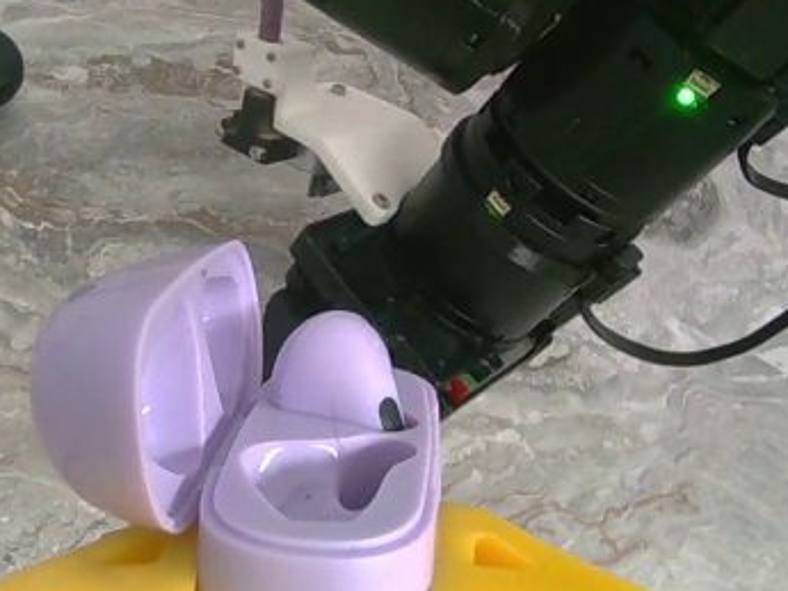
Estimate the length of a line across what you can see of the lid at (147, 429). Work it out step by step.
Actual span ≈ 2.4 cm
Opposite edges: (147, 263), (147, 525)
Span in the image = 525 - 263 = 262 px
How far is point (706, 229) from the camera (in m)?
0.53
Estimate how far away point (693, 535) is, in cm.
38.5
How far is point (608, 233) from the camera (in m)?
0.24
